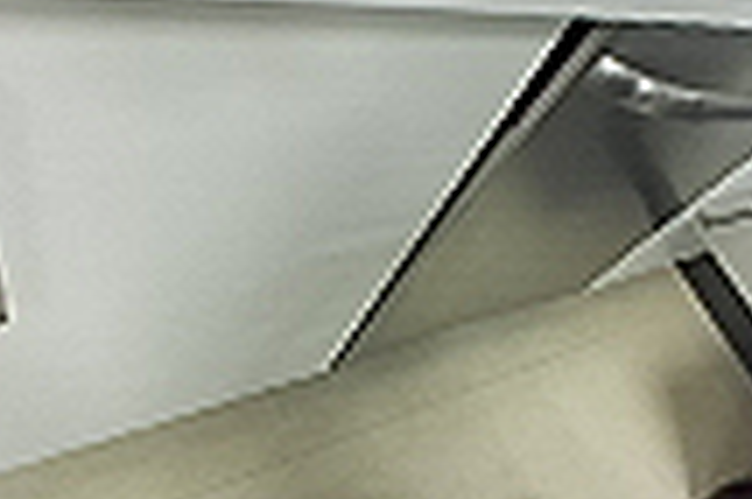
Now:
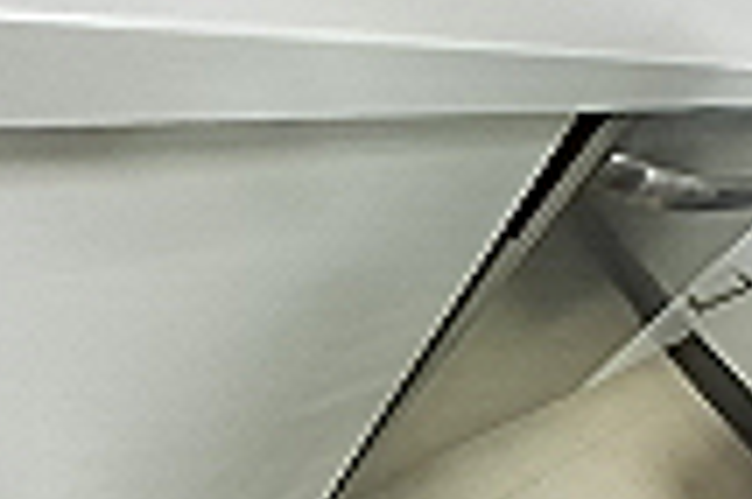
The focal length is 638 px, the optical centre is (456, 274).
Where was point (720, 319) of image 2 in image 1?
[732, 238]
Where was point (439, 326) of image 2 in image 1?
[447, 198]
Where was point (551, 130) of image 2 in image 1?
[546, 32]
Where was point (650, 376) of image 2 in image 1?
[656, 286]
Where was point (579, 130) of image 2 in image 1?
[572, 34]
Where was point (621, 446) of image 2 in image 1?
[619, 345]
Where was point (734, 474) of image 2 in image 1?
[723, 384]
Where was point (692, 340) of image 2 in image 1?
[705, 258]
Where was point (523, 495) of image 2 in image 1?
[520, 374]
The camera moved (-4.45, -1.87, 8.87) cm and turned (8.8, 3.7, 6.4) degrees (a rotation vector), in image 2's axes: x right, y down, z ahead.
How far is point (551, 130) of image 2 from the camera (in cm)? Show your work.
Same point in image 1: (546, 32)
Lens distortion: small
Corrected for the turn = (546, 32) rotated by (-8.8, -3.7, -6.4) degrees = (480, 134)
Disparity in x = 480 - 551 = -71 px
Pixels from centre = 480 - 456 = 24 px
Depth = (focal length × move right - pixels from centre × move ahead) / disparity = (638 × (-4.45) - 24 × 8.87) / (-71) = (-2839.1 - 212.88) / (-71) = -3051.98 / (-71) = 43.0 cm
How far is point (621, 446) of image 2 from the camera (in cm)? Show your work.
Same point in image 1: (619, 345)
Lens distortion: small
Corrected for the turn = (619, 345) rotated by (-8.8, -3.7, -6.4) degrees = (592, 428)
Disparity in x = 592 - 621 = -29 px
Pixels from centre = 592 - 456 = 136 px
Depth = (focal length × move right - pixels from centre × move ahead) / disparity = (638 × (-4.45) - 136 × 8.87) / (-29) = (-2839.1 - 1206.32) / (-29) = -4045.42 / (-29) = 139.5 cm
